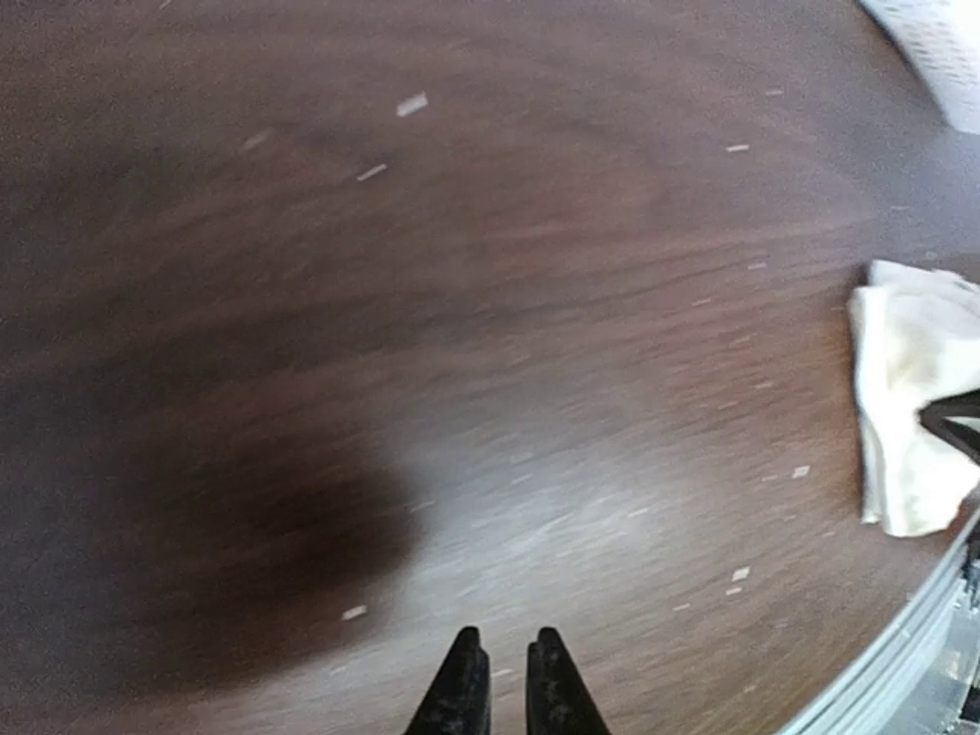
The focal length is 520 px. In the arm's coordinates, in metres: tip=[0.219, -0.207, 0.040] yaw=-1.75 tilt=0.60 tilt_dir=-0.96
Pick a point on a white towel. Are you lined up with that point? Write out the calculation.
White towel: pixel (913, 317)
Going straight down, the gripper lands at: (449, 587)
Offset right in the image ~ 0.212 m
Offset up in the image ~ 0.084 m
Image right, in the arm's axes = (cos(yaw), sin(yaw)) = (cos(-1.75), sin(-1.75)) = (-0.178, -0.984)
Image up, in the arm's axes = (-sin(yaw), cos(yaw)) = (0.984, -0.178)
Move = offset right * image right + offset up * image up = 0.212 * (-0.178, -0.984) + 0.084 * (0.984, -0.178) = (0.045, -0.224) m
Goal = tip + move = (0.219, -0.207) + (0.045, -0.224) = (0.264, -0.431) m
Length of the move = sqrt(0.045**2 + (-0.224)**2) = 0.228 m
Lined up (within 0.02 m)? 0.228 >= 0.02, so no
